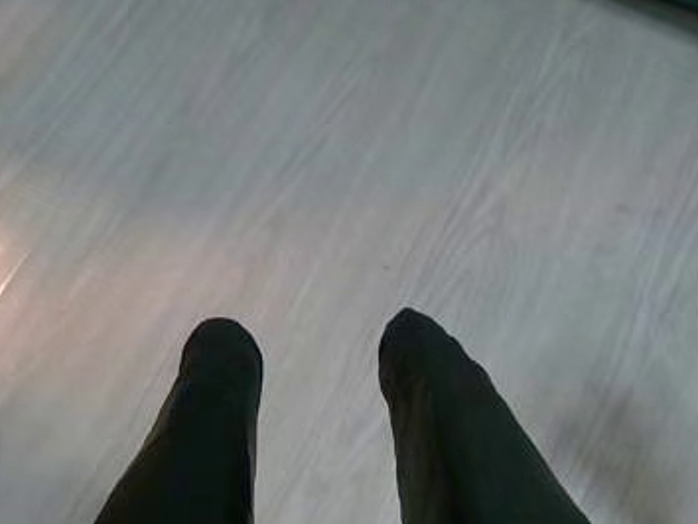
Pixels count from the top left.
Quick one: depth of the point at x=71, y=369?
Roughly 692mm.
Quick one: depth of the point at x=547, y=298?
Roughly 695mm.
Quick one: depth of the point at x=377, y=483?
Roughly 651mm.
Quick one: depth of the point at x=553, y=245?
Roughly 712mm.
Quick one: depth of the point at x=85, y=327?
Roughly 706mm.
Quick one: depth of the point at x=346, y=60?
Roughly 793mm.
